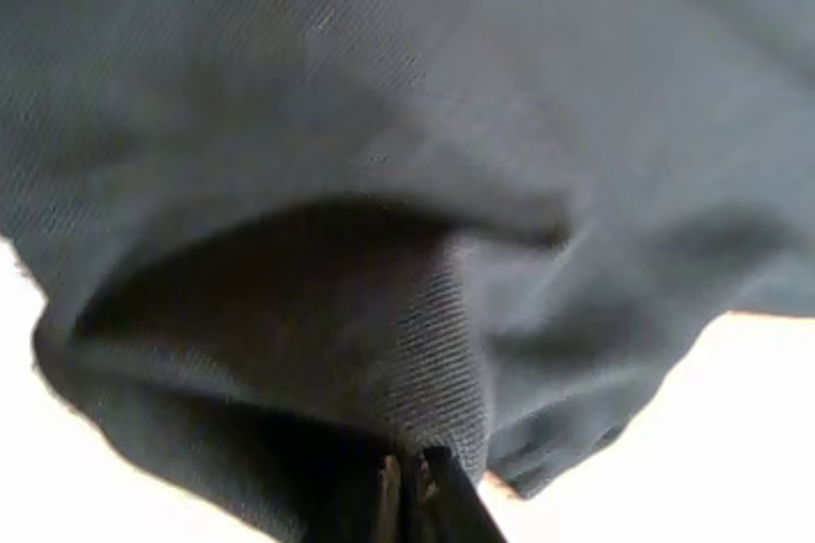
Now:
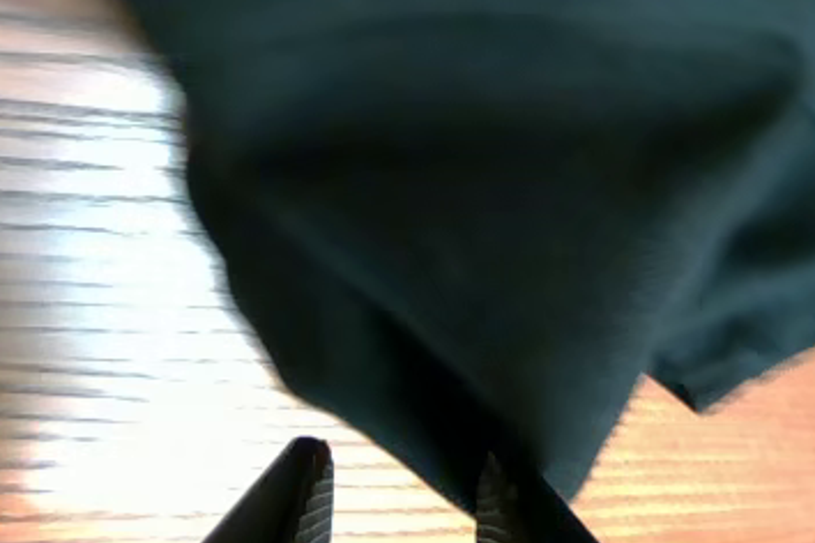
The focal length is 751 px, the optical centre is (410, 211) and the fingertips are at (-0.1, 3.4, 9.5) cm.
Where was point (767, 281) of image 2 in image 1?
[562, 388]
